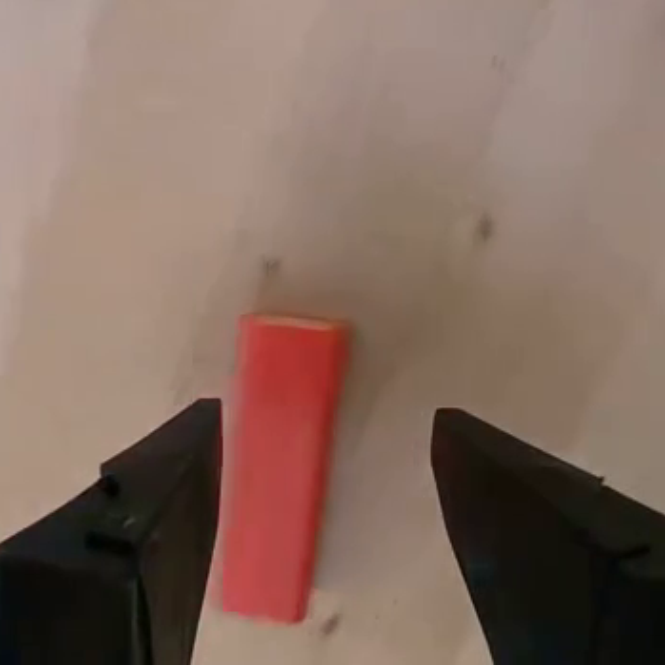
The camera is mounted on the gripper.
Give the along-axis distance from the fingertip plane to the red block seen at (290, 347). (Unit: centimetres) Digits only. 2.3
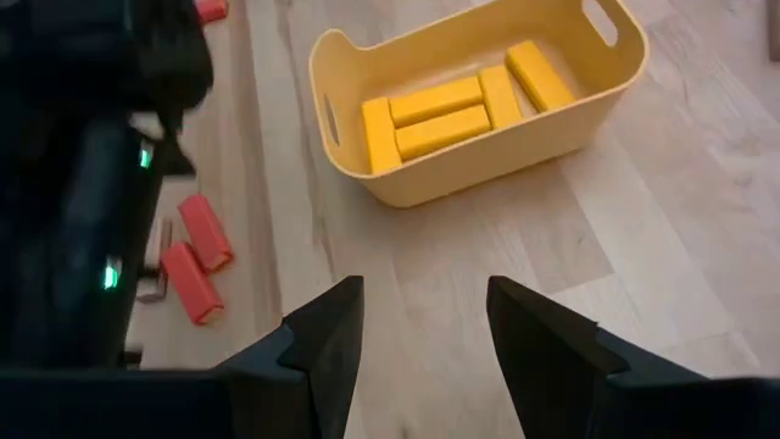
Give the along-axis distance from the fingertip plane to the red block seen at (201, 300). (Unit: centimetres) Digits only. 17.2
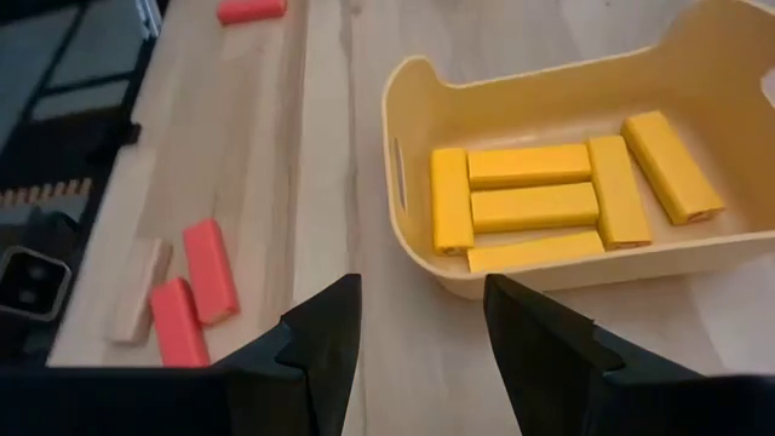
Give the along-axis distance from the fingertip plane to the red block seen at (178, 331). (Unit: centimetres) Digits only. 11.3
